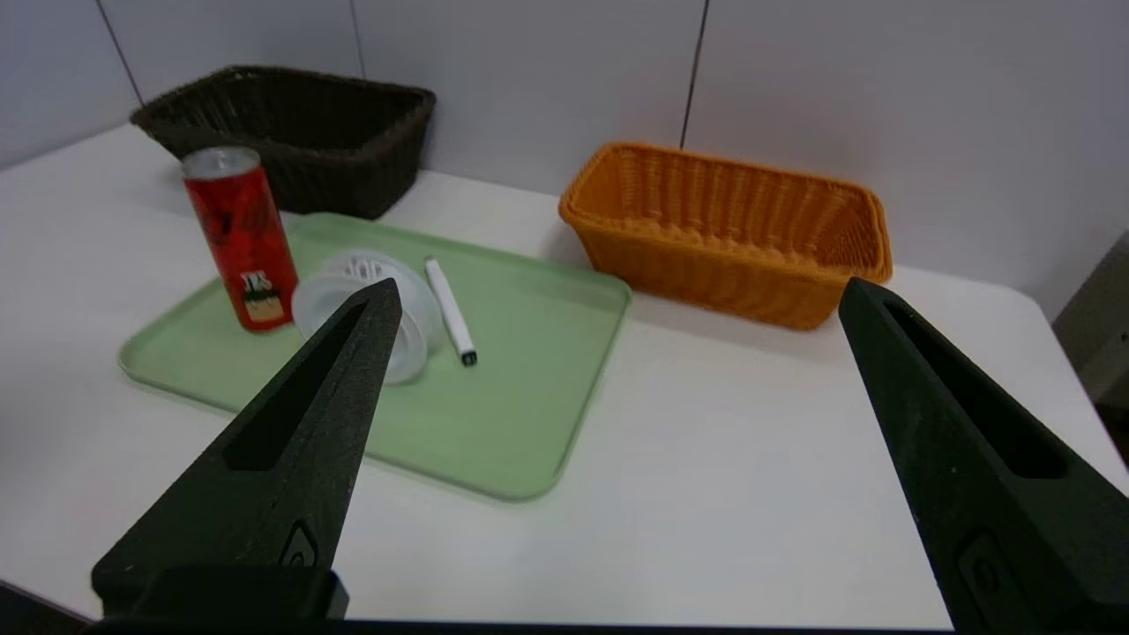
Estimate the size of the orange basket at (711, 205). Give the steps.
True size ≈ 28.9 cm
Edge pixels: (561, 199), (892, 271)
Apparent size = √((892 - 561)² + (271 - 199)²) = 339 px
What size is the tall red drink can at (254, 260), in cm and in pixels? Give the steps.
True size ≈ 14.9 cm
Edge pixels: (213, 147), (278, 326)
Apparent size = √((278 - 213)² + (326 - 147)²) = 190 px
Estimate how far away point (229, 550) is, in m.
0.06
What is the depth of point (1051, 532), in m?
0.06
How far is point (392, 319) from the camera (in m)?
0.12
